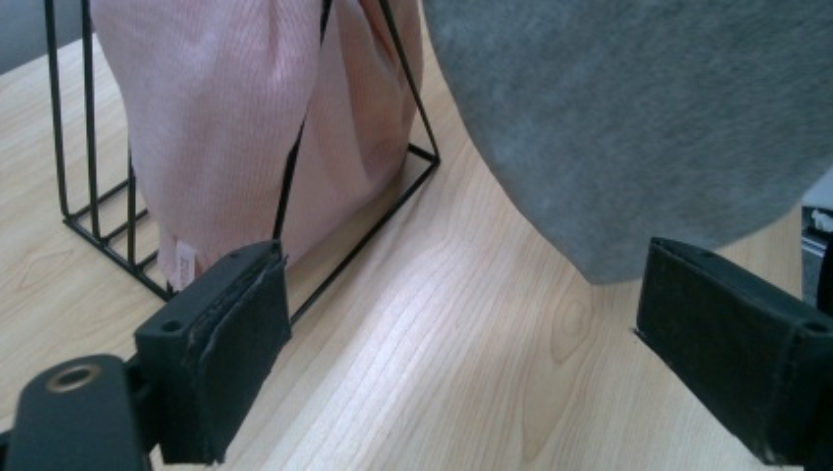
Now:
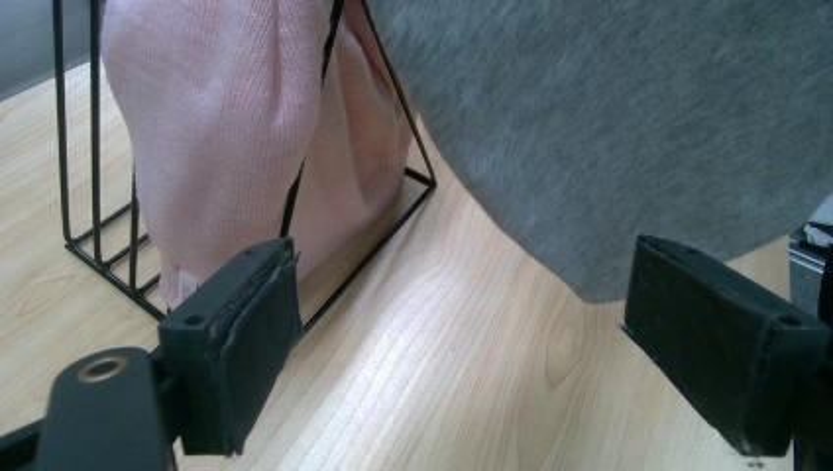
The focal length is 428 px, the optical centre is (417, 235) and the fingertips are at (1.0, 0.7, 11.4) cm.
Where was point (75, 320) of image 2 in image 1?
[74, 295]
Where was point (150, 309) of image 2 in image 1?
[149, 283]
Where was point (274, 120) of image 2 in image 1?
[270, 76]
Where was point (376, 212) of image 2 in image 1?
[378, 188]
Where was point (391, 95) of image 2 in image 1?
[395, 63]
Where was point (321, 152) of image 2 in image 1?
[321, 115]
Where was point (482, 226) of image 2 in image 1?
[486, 204]
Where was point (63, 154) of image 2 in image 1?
[58, 129]
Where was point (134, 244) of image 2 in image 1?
[132, 220]
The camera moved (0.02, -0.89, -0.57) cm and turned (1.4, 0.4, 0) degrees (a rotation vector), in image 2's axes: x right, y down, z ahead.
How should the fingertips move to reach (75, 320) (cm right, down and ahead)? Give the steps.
Same point in image 1: (74, 295)
Lens distortion: small
With the camera's turn undone = (74, 295) rotated by (-1.4, -0.4, 0) degrees = (68, 306)
Shift in y = 306 - 320 = -14 px
Pixels from centre = 306 - 235 = 71 px
Depth = (focal length · move down - pixels from centre · move ahead) / shift = (428 · (-0.89) - 71 · (-0.57)) / (-14) = (-380.92 - (-40.47)) / (-14) = -340.45 / (-14) = 24.3 cm
Right of the camera ≈ -19.6 cm
Down from the camera ≈ 4.9 cm
From the fingertips = (right, down, depth) - fingertips = (-19.6, 4.9, 24.3) - (1.0, 0.7, 11.4) = (-20.6, 4.2, 12.9) cm
Would closing now pinch that exact spot? no
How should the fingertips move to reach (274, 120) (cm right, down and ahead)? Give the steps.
Same point in image 1: (270, 76)
Lens distortion: small
With the camera's turn undone = (270, 76) rotated by (-1.4, -0.4, 0) degrees = (268, 87)
Shift in y = 87 - 120 = -33 px
Pixels from centre = 87 - 235 = -148 px
Depth = (focal length · move down - pixels from centre · move ahead) / shift = (428 · (-0.89) - (-148) · (-0.57)) / (-33) = (-380.92 - 84.36) / (-33) = -465.28 / (-33) = 14.1 cm
Right of the camera = (x - centre x) · depth / focal length = (274 - 417) · 14.1 / 428 = -4.7 cm
Down from the camera = (y - centre y) · depth / focal length = (120 - 235) · 14.1 / 428 = -3.8 cm
From the fingertips = (right, down, depth) - fingertips = (-4.7, -3.8, 14.1) - (1.0, 0.7, 11.4) = (-5.7, -4.5, 2.7) cm
Would closing now pinch that exact spot? no
